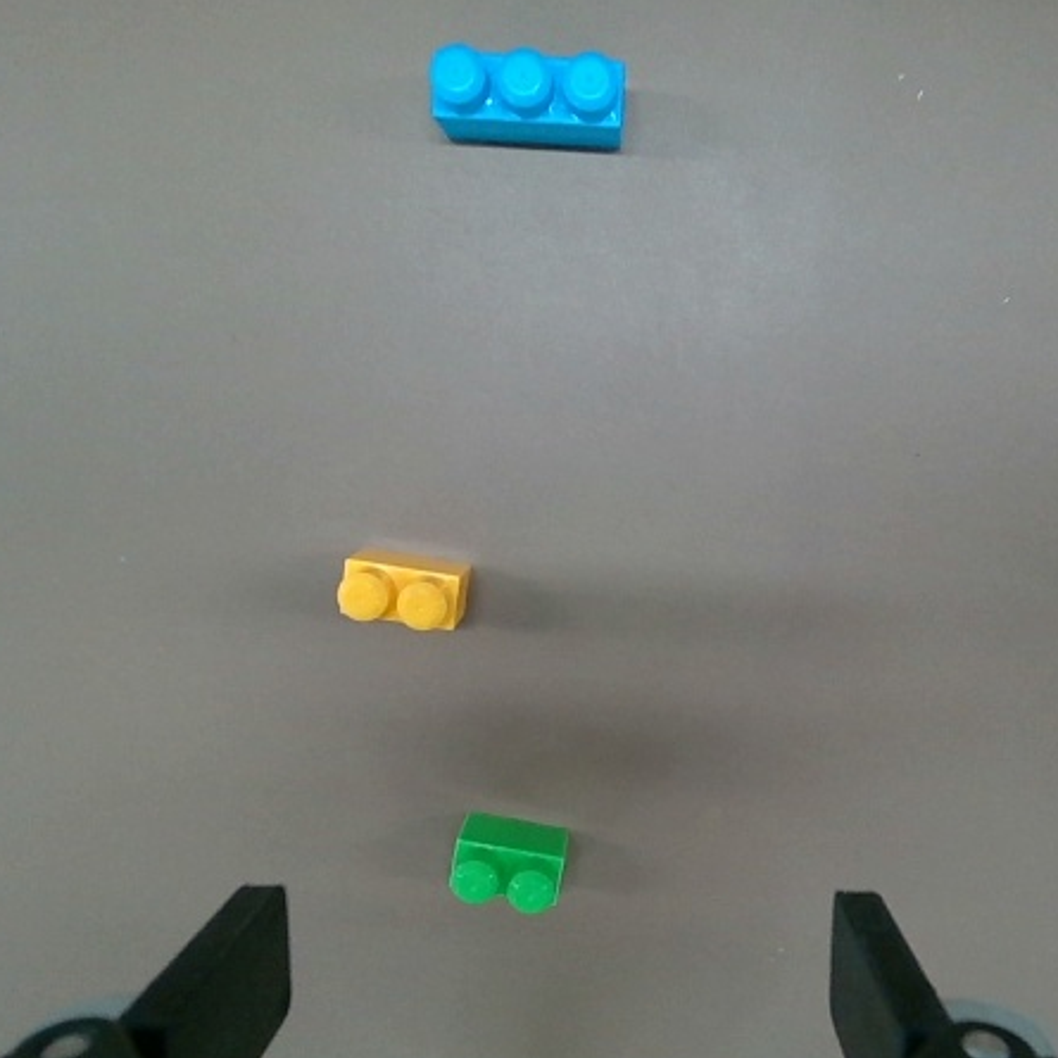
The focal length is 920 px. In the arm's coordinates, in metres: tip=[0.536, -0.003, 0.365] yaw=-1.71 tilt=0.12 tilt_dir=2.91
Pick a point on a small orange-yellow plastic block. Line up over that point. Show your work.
Small orange-yellow plastic block: at (417, 593)
Going straight down, the gripper lands at: (611, 538)
Gap right in the picture ≈ -0.100 m
Gap up in the picture ≈ -0.018 m
Picture right, in the arm's axes = (cos(yaw), sin(yaw)) = (cos(-1.71), sin(-1.71)) = (-0.139, -0.990)
Picture up, in the arm's axes = (-sin(yaw), cos(yaw)) = (0.990, -0.139)
Move = gap right × picture right + gap up × picture up = -0.100 × (-0.139, -0.990) + (-0.018) × (0.990, -0.139) = (-0.004, 0.102) m
Target = tip + move = (0.536, -0.003) + (-0.004, 0.102) = (0.532, 0.099) m
Distance to move = √((-0.004)² + 0.102²) = 0.102 m
Lined up already (within 0.02 m)? 0.102 ≥ 0.02, so no
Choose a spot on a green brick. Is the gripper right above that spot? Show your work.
Green brick: at (507, 859)
Going straight down, the gripper lands at: (611, 538)
Gap right in the picture ≈ -0.062 m
Gap up in the picture ≈ -0.177 m
Picture right, in the arm's axes = (cos(yaw), sin(yaw)) = (cos(-1.71), sin(-1.71)) = (-0.139, -0.990)
Picture up, in the arm's axes = (-sin(yaw), cos(yaw)) = (0.990, -0.139)
Move = gap right × picture right + gap up × picture up = -0.062 × (-0.139, -0.990) + (-0.177) × (0.990, -0.139) = (-0.167, 0.086) m
Target = tip + move = (0.536, -0.003) + (-0.167, 0.086) = (0.369, 0.083) m
Distance to move = √((-0.167)² + 0.086²) = 0.188 m
Lined up (within 0.02 m)? 0.188 ≥ 0.02, so no
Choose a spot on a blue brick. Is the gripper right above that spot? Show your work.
Blue brick: at (524, 98)
Going straight down, the gripper lands at: (611, 538)
Gap right in the picture ≈ -0.036 m
Gap up in the picture ≈ 0.223 m
Picture right, in the arm's axes = (cos(yaw), sin(yaw)) = (cos(-1.71), sin(-1.71)) = (-0.139, -0.990)
Picture up, in the arm's axes = (-sin(yaw), cos(yaw)) = (0.990, -0.139)
Move = gap right × picture right + gap up × picture up = -0.036 × (-0.139, -0.990) + 0.223 × (0.990, -0.139) = (0.226, 0.005) m
Target = tip + move = (0.536, -0.003) + (0.226, 0.005) = (0.762, 0.002) m
Distance to move = √(0.226² + 0.005²) = 0.226 m
Lined up (within 0.02 m)? 0.226 ≥ 0.02, so no
